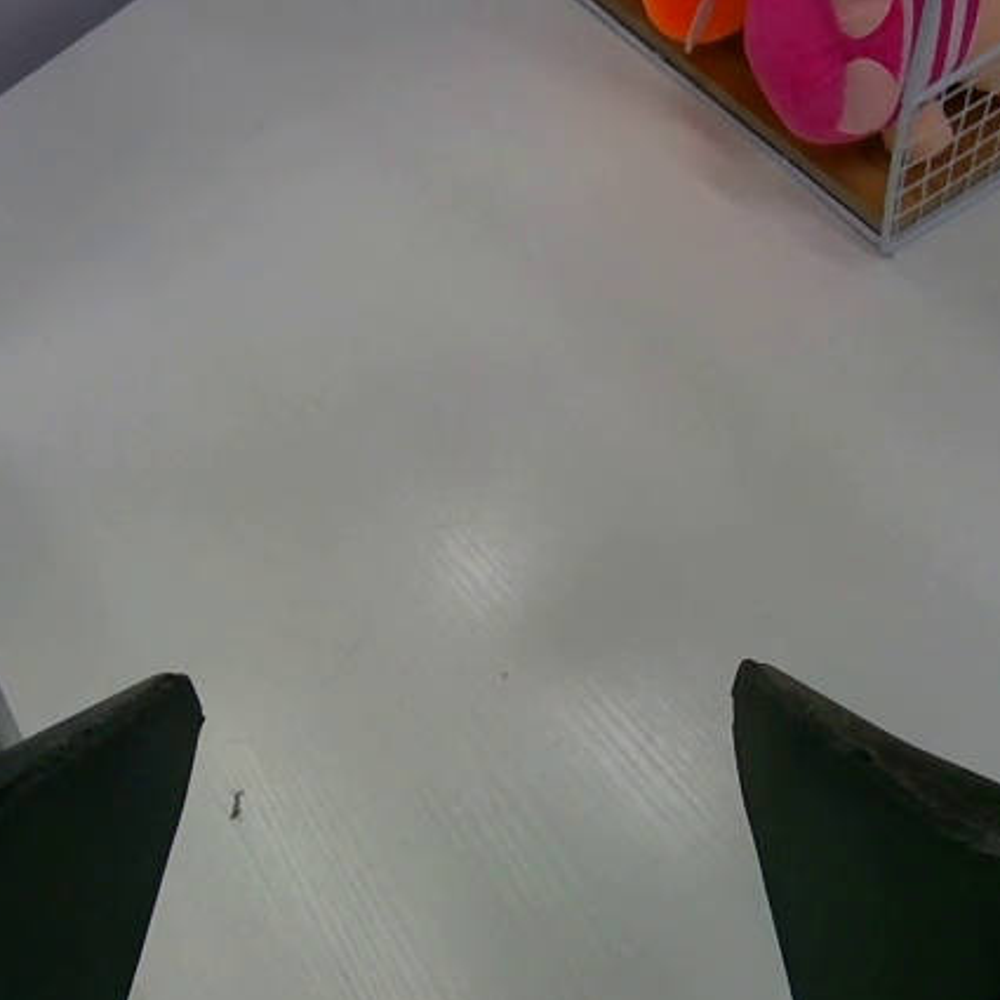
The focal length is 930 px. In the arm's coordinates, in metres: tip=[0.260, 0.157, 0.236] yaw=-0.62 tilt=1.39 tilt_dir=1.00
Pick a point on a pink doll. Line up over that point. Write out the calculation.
Pink doll: at (843, 57)
Going straight down, the gripper lands at: (617, 907)
Gap right in the picture ≈ 0.123 m
Gap up in the picture ≈ 0.296 m
Picture right, in the arm's axes = (cos(yaw), sin(yaw)) = (cos(-0.62), sin(-0.62)) = (0.814, -0.581)
Picture up, in the arm's axes = (-sin(yaw), cos(yaw)) = (0.581, 0.814)
Move = gap right · picture right + gap up · picture up = 0.123 · (0.814, -0.581) + 0.296 · (0.581, 0.814) = (0.272, 0.169) m
Target = tip + move = (0.260, 0.157) + (0.272, 0.169) = (0.532, 0.326) m
Distance to move = √(0.272² + 0.169²) = 0.320 m
Lined up already (within 0.02 m)? 0.320 ≥ 0.02, so no
